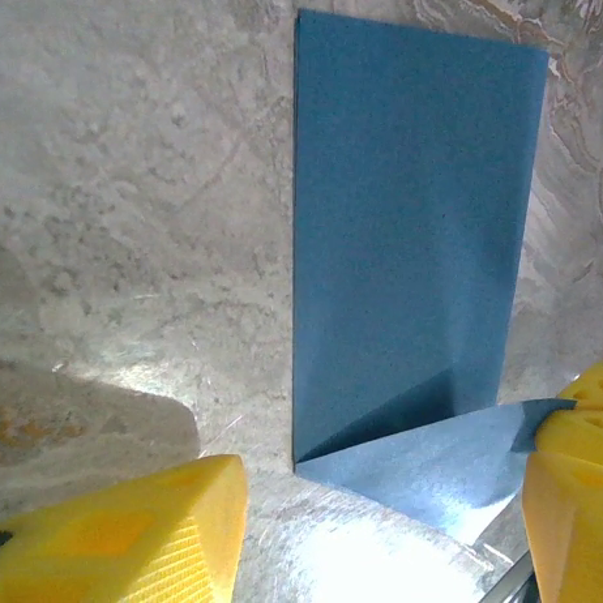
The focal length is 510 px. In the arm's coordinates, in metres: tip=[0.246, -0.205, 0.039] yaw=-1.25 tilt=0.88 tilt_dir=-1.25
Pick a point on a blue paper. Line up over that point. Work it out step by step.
Blue paper: at (417, 132)
Where the gripper would land: (281, 418)
Offset right in the picture ≈ 0.042 m
Offset up in the picture ≈ 0.054 m
Picture right, in the arm's axes = (cos(yaw), sin(yaw)) = (cos(-1.25), sin(-1.25)) = (0.315, -0.949)
Picture up, in the arm's axes = (-sin(yaw), cos(yaw)) = (0.949, 0.315)
Move = offset right · picture right + offset up · picture up = 0.042 · (0.315, -0.949) + 0.054 · (0.949, 0.315) = (0.064, -0.023) m
New position = tip + move = (0.246, -0.205) + (0.064, -0.023) = (0.310, -0.228) m
Length of the move = √(0.064² + (-0.023)²) = 0.068 m
Already lined up (within 0.02 m)? 0.068 ≥ 0.02, so no
